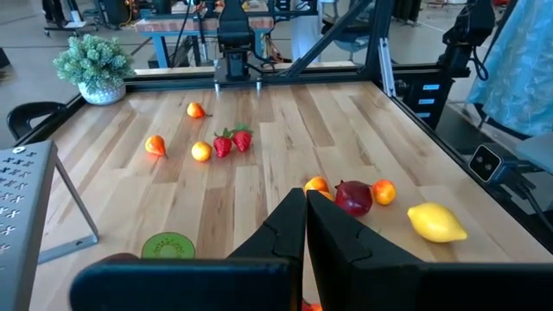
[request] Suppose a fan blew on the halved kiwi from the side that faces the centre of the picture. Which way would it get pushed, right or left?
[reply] Left.
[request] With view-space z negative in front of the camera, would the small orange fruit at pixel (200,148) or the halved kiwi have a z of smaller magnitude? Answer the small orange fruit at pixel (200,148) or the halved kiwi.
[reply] The halved kiwi.
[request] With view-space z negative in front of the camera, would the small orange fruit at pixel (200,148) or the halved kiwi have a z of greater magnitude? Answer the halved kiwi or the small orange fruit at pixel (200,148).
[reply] The small orange fruit.
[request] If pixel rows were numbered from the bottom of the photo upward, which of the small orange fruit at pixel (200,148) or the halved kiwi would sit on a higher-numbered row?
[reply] The small orange fruit.
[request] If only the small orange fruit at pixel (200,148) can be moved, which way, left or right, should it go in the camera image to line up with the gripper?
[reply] Right.
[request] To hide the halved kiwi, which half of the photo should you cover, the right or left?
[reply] Left.
